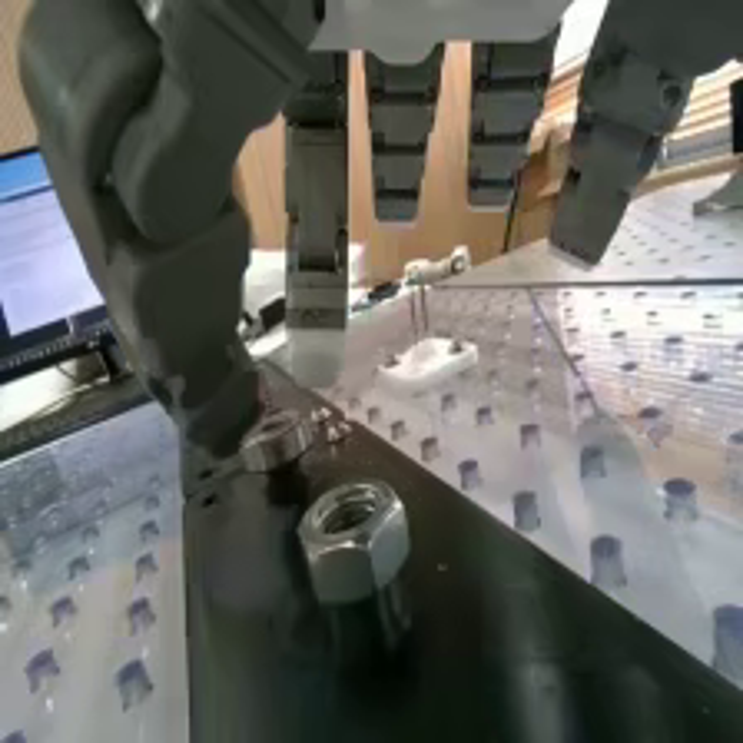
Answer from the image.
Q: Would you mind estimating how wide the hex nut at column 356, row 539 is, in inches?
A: 0.7 in.
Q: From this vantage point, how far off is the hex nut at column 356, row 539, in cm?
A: 7.6 cm.
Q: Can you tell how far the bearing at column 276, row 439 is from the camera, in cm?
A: 13.5 cm.
